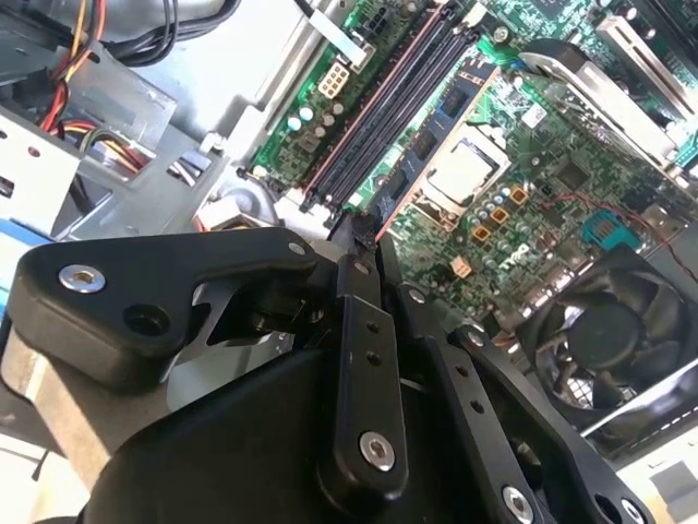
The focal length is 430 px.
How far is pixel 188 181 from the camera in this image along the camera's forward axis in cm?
28.1

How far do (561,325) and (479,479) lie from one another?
0.247 metres

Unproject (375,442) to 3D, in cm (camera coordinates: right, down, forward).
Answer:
(0.4, 2.7, 6.4)

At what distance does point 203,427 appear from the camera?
61 millimetres

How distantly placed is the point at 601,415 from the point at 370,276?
185mm

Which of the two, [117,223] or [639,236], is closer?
[117,223]

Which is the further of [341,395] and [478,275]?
[478,275]

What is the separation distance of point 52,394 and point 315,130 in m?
0.231

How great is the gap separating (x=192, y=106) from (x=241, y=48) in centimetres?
5.1

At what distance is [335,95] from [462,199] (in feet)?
0.371

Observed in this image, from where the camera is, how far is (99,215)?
180mm

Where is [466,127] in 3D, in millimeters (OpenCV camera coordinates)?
(77, -87, 278)

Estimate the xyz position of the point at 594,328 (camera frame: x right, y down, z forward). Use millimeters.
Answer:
(149, 40, 258)

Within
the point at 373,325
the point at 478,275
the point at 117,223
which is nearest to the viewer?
the point at 373,325

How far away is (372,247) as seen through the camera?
0.464ft

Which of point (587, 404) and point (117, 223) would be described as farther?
point (587, 404)

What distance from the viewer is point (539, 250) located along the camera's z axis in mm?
333

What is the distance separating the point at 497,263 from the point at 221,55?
0.812ft

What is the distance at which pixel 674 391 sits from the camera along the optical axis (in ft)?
0.702

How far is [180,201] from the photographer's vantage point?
0.748 ft

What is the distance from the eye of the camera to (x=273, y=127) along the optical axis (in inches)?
11.39

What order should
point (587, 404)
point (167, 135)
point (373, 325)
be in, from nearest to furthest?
point (373, 325), point (587, 404), point (167, 135)

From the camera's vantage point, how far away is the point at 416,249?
1.084 ft
